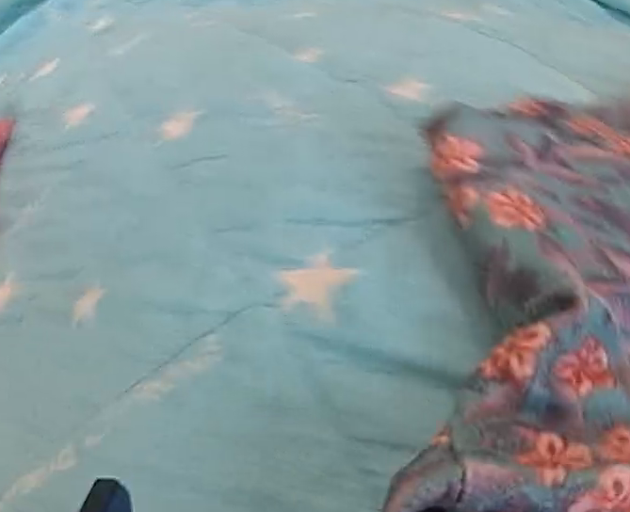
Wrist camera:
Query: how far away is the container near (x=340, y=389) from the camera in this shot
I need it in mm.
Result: not visible
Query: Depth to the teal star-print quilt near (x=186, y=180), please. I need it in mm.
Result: about 259 mm
